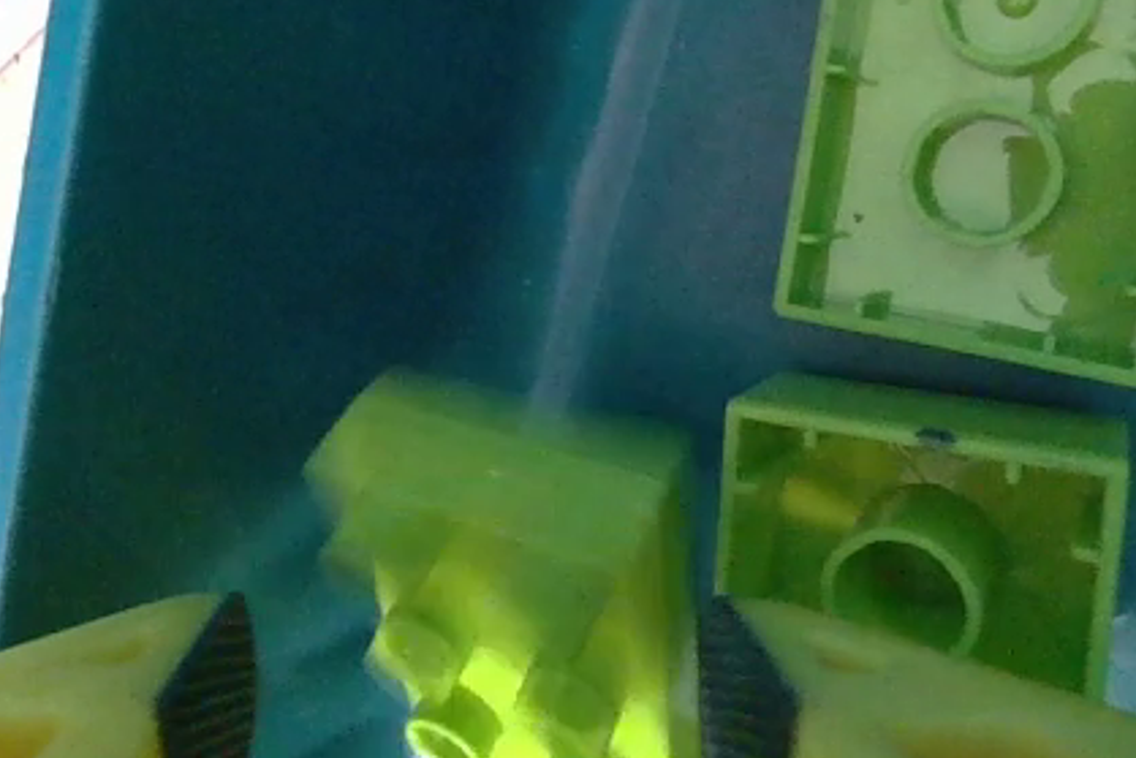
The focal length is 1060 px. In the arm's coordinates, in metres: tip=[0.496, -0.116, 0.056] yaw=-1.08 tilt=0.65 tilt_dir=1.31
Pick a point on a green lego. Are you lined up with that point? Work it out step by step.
Green lego: at (955, 525)
Where the gripper would land if lowered straight down: (635, 539)
Error right in the picture: about 0.037 m
Error up in the picture: about 0.013 m
Picture right, in the arm's axes = (cos(yaw), sin(yaw)) = (cos(-1.08), sin(-1.08)) = (0.471, -0.882)
Picture up, in the arm's axes = (-sin(yaw), cos(yaw)) = (0.882, 0.471)
Move = error right * picture right + error up * picture up = 0.037 * (0.471, -0.882) + 0.013 * (0.882, 0.471) = (0.029, -0.027) m
Goal = tip + move = (0.496, -0.116) + (0.029, -0.027) = (0.525, -0.143) m
Distance to move = sqrt(0.029^2 + (-0.027)^2) = 0.040 m
Lined up (within 0.02 m)? 0.040 >= 0.02, so no
